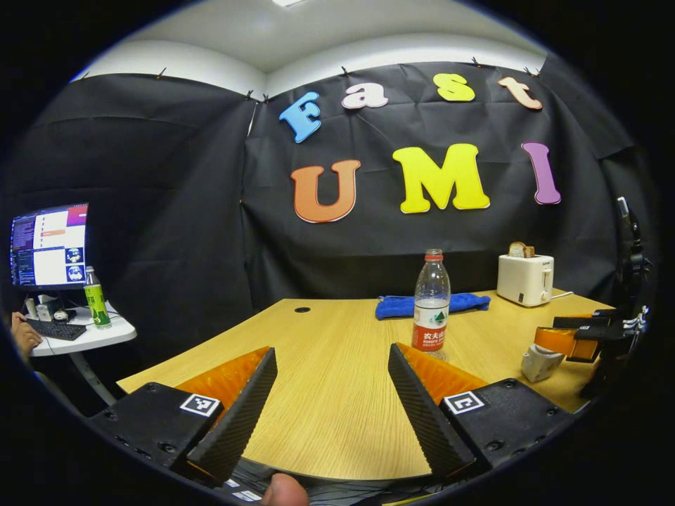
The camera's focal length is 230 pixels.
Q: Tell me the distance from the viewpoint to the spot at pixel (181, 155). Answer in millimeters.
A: 701 millimeters.
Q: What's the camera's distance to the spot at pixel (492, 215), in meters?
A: 0.682 meters.
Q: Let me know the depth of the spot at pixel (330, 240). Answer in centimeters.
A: 83.7 centimeters.
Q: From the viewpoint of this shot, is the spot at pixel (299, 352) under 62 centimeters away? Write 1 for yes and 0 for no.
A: 1
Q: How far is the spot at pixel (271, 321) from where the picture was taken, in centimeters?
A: 59.9 centimeters.
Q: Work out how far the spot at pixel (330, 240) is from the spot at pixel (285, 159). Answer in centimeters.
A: 49.4 centimeters.
